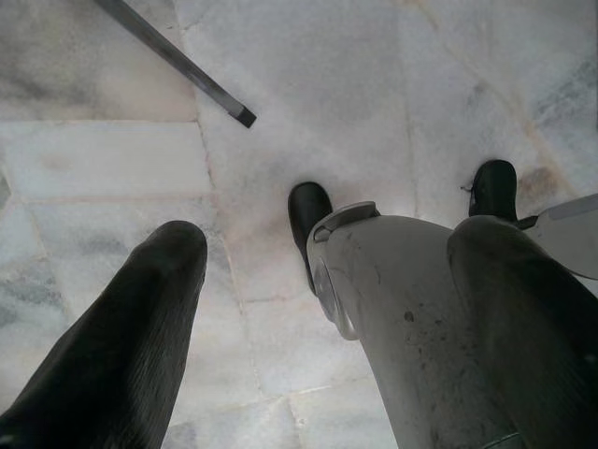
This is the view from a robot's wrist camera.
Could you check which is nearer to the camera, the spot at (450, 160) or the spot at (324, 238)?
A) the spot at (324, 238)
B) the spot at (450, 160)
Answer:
A
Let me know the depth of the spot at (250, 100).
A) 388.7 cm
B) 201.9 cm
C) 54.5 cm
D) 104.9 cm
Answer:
C
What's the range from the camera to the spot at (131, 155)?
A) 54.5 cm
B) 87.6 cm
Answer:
A
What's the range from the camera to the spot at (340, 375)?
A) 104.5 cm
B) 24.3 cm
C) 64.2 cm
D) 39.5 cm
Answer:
C
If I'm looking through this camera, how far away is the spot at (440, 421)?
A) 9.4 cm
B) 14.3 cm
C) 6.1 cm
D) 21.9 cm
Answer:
A
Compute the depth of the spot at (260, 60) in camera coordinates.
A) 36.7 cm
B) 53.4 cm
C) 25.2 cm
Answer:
B
